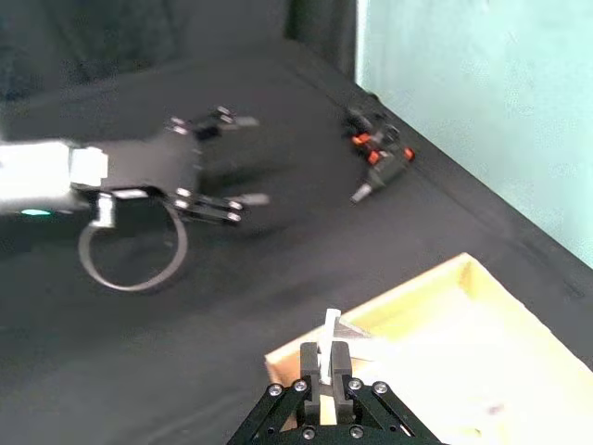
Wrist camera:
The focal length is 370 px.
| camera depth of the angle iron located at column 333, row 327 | 16 cm. |
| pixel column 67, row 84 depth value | 75 cm. |
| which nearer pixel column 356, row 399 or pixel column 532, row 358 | Pixel column 356, row 399. |
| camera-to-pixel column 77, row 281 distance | 36 cm. |
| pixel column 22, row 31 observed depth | 66 cm. |
